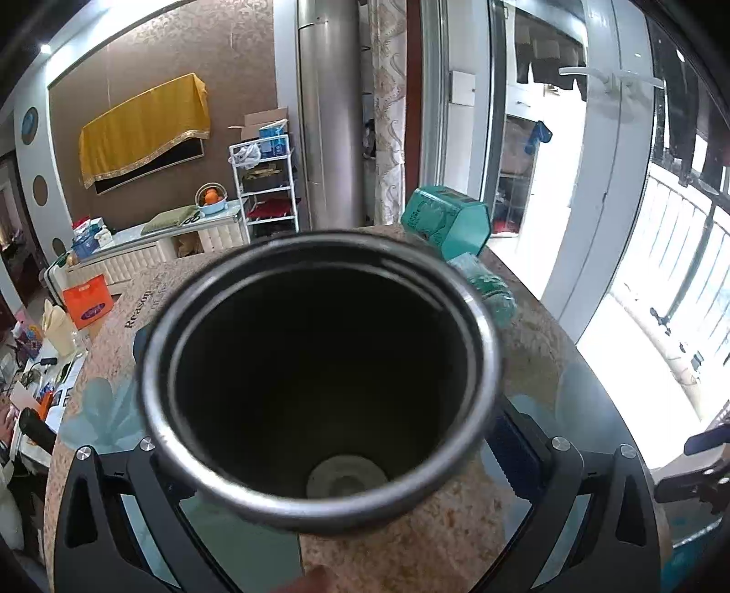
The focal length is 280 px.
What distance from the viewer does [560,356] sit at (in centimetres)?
25.3

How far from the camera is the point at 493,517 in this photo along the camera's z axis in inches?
5.51

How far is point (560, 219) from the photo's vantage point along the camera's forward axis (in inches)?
69.32

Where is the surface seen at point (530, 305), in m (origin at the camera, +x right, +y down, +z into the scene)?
(0.227, 0.003, 0.320)

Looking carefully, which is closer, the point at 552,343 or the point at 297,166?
the point at 552,343

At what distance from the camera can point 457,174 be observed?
1478 millimetres

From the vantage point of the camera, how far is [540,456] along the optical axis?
60 mm

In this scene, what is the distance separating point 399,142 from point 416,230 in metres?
1.176

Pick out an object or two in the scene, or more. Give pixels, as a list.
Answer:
- black metal cup (319, 387)

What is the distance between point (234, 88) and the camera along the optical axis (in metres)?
1.288

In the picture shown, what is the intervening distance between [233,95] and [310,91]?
62.7cm

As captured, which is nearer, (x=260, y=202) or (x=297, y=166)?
(x=297, y=166)

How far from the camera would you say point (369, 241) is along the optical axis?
7.7 centimetres

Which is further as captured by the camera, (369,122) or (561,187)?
(561,187)

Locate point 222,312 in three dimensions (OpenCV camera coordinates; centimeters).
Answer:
(-3.9, 0.3, 7.3)

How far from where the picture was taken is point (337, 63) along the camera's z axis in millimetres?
1056

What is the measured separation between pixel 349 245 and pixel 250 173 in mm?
1616

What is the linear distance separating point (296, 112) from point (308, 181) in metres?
0.443
